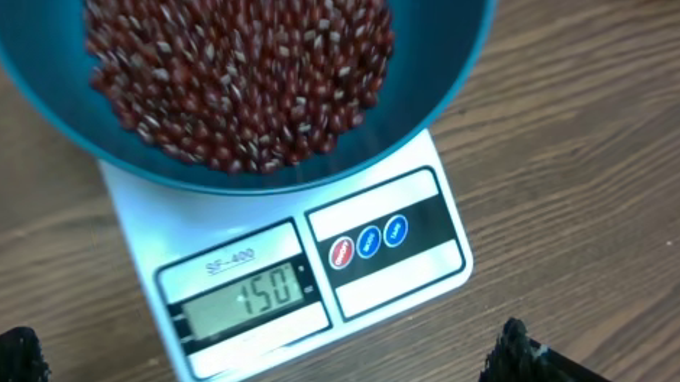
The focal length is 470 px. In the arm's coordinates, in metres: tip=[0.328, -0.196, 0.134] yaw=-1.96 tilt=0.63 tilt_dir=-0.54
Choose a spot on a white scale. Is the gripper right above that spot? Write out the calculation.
White scale: pixel (275, 272)
Going straight down, the gripper lands at: (242, 307)
Error right in the picture ≈ 0.014 m
Error up in the picture ≈ 0.016 m
Picture right, in the arm's axes = (cos(yaw), sin(yaw)) = (cos(-1.96), sin(-1.96)) = (-0.379, -0.925)
Picture up, in the arm's axes = (-sin(yaw), cos(yaw)) = (0.925, -0.379)
Move = error right × picture right + error up × picture up = 0.014 × (-0.379, -0.925) + 0.016 × (0.925, -0.379) = (0.009, -0.019) m
Goal = tip + move = (0.328, -0.196) + (0.009, -0.019) = (0.337, -0.215) m
Length of the move = √(0.009² + (-0.019)²) = 0.021 m
Lined up (within 0.02 m)? 0.021 ≥ 0.02, so no
